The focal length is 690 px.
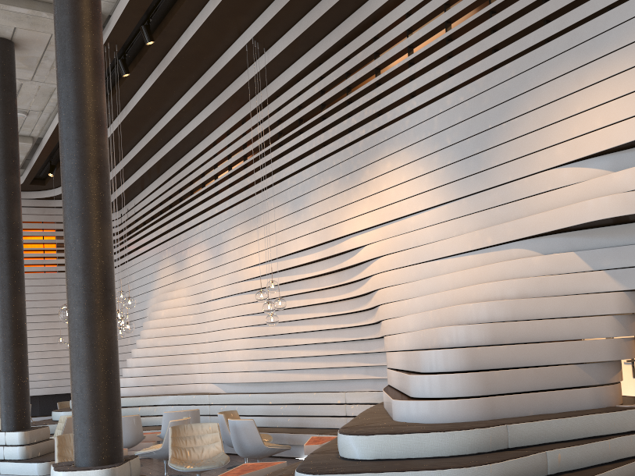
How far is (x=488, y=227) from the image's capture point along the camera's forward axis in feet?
20.9

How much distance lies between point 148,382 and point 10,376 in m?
3.86

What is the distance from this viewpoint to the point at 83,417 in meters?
5.11

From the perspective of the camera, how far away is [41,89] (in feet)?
38.5

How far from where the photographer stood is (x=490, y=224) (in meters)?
6.43

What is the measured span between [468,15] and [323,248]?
11.8ft

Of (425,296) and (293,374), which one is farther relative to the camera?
(293,374)

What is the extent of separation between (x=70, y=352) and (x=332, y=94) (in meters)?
5.01

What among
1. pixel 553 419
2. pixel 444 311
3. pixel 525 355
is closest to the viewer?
pixel 553 419

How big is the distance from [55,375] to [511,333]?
46.4 ft

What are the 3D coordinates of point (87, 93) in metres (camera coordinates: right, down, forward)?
(-1.81, -1.13, 5.57)

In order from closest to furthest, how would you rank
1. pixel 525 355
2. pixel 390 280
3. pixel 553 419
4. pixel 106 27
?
pixel 553 419 < pixel 525 355 < pixel 390 280 < pixel 106 27

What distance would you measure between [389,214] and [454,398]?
3.10m

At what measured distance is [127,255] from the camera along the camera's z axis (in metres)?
16.2

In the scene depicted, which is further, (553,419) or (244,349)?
(244,349)

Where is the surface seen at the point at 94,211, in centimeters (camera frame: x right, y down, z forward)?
(-174, -21, 541)

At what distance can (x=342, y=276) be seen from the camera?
8855 millimetres

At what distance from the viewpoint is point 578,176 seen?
5.68 m

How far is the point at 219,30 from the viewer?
9.37m

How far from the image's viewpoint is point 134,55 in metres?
10.6

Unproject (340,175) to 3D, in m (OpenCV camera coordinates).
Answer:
(0.28, -0.76, 8.57)

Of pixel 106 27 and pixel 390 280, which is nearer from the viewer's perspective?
pixel 390 280

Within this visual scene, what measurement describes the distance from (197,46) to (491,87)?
4760 millimetres
